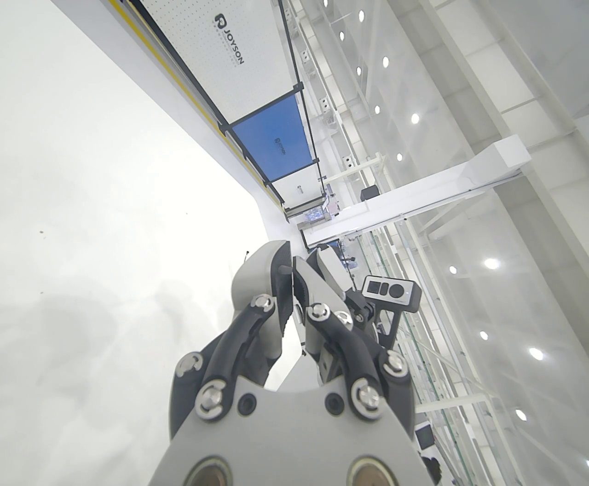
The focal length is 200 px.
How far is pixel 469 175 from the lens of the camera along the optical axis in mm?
2815

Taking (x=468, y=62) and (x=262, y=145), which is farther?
(x=468, y=62)

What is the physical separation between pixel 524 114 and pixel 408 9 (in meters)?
2.285

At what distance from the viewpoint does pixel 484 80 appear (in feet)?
8.499

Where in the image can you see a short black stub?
(285, 266)

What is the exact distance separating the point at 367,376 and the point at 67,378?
212 mm

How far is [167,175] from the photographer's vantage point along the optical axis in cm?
32.4

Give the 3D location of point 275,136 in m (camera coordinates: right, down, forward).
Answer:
(-0.126, -1.040, 1.895)

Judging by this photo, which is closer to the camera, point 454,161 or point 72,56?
point 72,56

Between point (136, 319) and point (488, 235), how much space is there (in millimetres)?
4174

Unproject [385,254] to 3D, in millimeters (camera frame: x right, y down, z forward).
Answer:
(2067, 132, 4395)

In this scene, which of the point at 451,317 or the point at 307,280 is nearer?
the point at 307,280

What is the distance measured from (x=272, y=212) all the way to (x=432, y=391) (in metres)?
4.776

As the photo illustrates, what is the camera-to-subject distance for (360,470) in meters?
0.047

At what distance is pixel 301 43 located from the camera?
3.625m

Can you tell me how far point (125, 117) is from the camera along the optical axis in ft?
0.904

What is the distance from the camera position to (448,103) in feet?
9.919

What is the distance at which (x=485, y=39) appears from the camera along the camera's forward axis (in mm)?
2582
